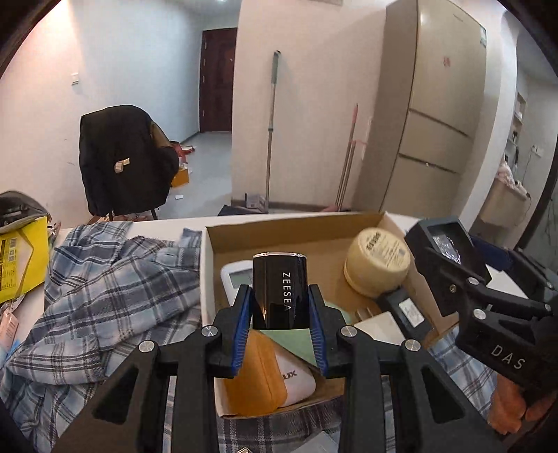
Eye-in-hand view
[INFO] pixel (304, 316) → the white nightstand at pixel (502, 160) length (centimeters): not in the image
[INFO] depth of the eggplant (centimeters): not in view
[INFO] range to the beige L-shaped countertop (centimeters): not visible
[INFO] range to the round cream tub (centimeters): 19.1
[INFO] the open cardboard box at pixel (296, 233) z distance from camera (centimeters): 25.8
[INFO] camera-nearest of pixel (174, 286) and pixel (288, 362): pixel (288, 362)
